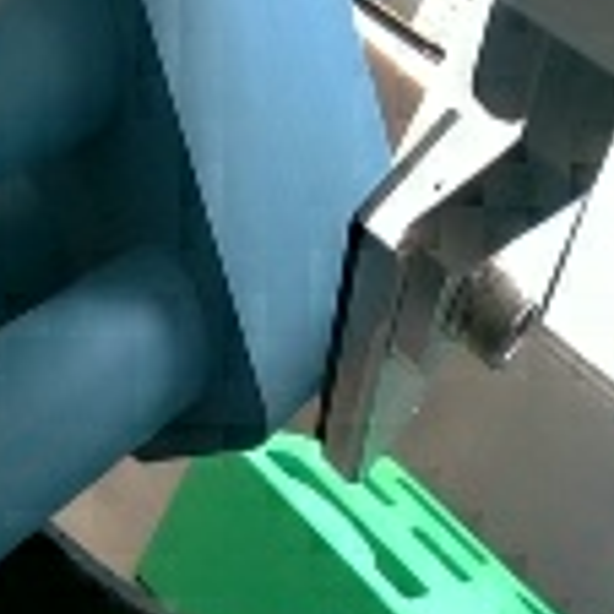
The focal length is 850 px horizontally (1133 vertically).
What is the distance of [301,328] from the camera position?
0.421 feet

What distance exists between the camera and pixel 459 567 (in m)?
0.376

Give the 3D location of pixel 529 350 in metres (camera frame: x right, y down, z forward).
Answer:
(0.130, 0.021, 0.534)

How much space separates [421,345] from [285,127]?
31mm

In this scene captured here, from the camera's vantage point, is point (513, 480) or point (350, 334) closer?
point (350, 334)

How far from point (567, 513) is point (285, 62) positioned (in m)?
0.431

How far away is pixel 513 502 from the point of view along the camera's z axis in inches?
20.40

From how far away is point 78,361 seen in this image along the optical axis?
0.346 feet

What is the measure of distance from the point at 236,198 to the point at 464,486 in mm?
429

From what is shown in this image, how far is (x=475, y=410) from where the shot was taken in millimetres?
533

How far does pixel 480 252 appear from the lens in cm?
10.7

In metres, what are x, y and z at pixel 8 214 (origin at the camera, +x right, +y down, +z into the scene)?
(-0.043, -0.010, 0.118)

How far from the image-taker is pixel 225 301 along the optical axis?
0.393 ft

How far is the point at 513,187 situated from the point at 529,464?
0.436 meters

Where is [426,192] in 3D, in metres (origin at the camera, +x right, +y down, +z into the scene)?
(0.014, -0.010, 0.111)

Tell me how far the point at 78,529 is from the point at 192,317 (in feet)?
0.577

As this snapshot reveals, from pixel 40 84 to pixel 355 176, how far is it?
5.1 centimetres

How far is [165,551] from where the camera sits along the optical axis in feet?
0.910

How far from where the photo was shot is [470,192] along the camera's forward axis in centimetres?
10.9
